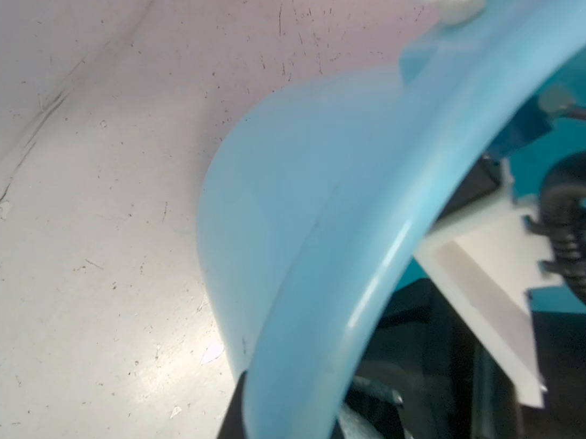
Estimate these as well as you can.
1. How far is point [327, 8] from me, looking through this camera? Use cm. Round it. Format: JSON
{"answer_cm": 27}
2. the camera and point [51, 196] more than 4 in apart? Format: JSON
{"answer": true}
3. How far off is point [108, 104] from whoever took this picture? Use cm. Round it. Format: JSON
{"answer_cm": 23}
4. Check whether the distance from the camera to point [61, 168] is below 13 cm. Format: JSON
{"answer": false}
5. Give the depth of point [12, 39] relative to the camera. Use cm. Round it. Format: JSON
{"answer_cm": 21}
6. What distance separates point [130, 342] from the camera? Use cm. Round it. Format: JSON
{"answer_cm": 26}
